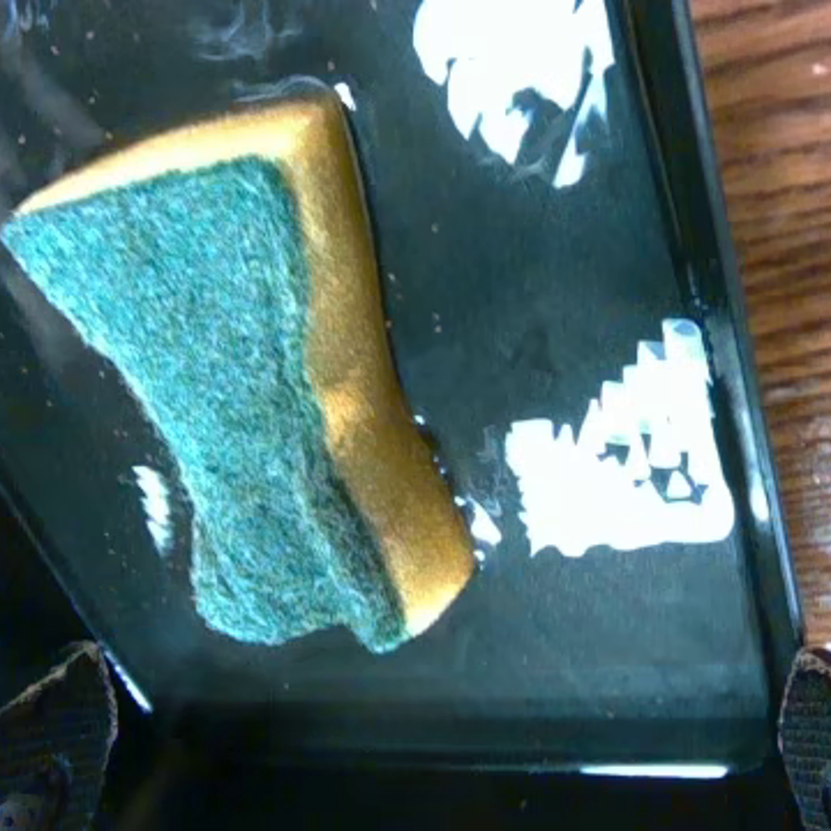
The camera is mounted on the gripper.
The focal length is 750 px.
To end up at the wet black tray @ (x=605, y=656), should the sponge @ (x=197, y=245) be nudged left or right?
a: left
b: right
b
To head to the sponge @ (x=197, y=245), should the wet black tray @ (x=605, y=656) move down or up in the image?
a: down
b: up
b
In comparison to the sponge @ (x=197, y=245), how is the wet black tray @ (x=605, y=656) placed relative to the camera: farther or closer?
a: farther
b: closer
a
